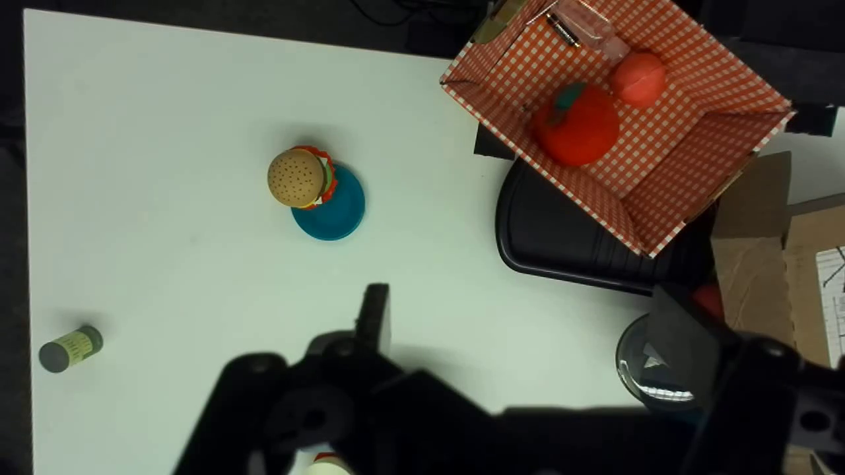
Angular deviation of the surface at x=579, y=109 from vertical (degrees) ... 68°
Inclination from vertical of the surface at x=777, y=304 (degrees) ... 41°
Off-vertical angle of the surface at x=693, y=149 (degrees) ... 16°
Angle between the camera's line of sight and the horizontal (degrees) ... 77°
